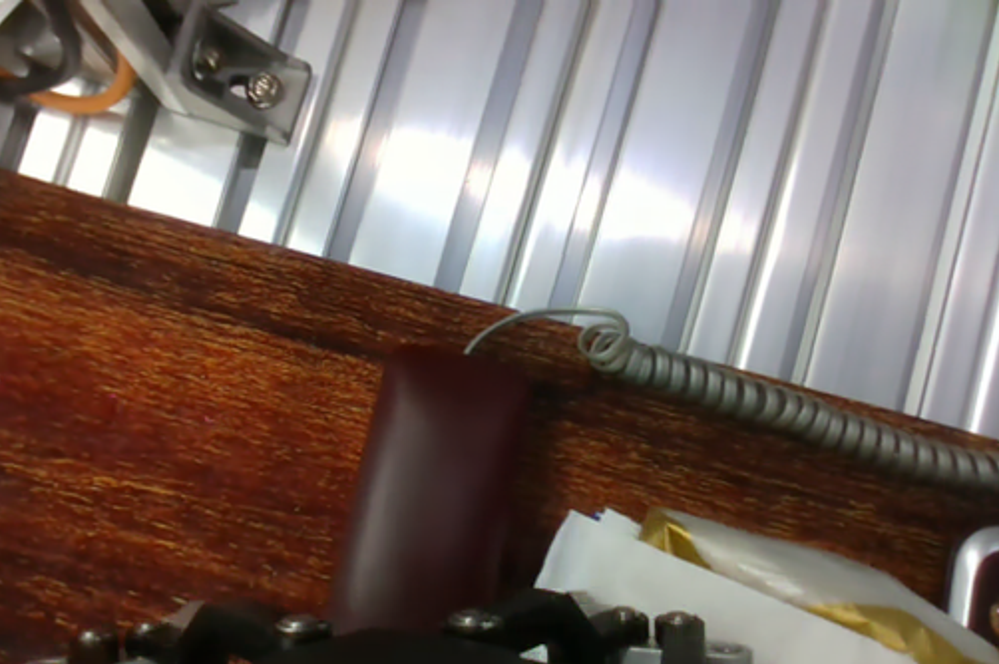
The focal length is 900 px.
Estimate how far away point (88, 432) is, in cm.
30.0
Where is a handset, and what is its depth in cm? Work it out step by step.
Position in the image: (432, 488)
Edges: (359, 483), (508, 519)
Size in pixels = sqrt((508 - 359)^2 + (519 - 483)^2) = 153 px
Physical size ≈ 4.7 cm
Distance = focal length * physical size / size in pixels = 900 * 4.7 / 153 = 27.6 cm
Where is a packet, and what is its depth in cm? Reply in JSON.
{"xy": [775, 585], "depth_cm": 21.4}
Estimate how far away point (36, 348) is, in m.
0.30
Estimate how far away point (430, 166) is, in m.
0.31
